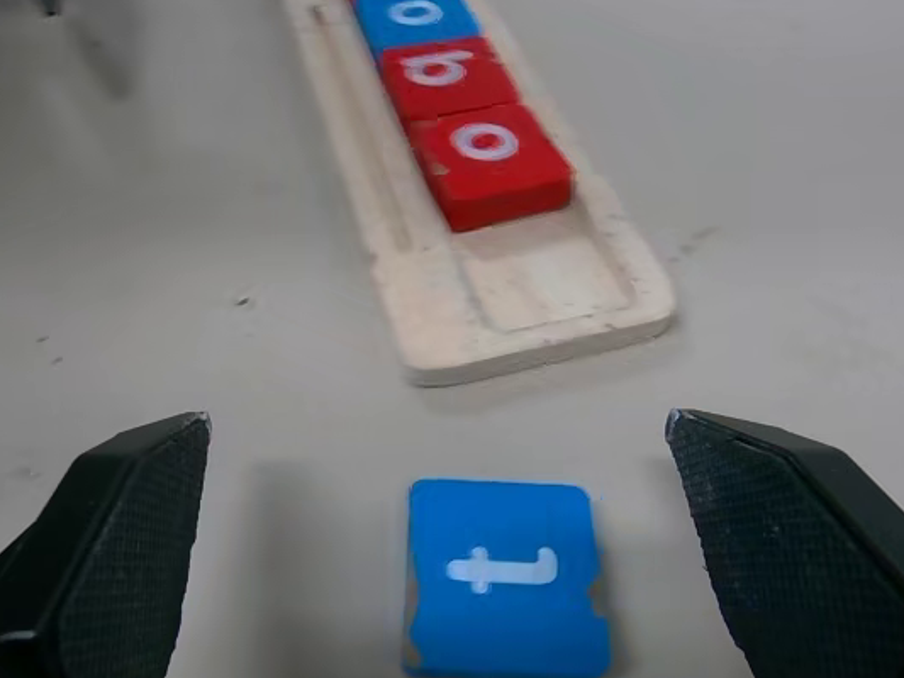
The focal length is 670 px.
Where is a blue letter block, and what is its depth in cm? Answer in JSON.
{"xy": [502, 551], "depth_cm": 10.4}
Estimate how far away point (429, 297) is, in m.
0.139
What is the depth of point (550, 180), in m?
0.149
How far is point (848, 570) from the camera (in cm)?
6.4
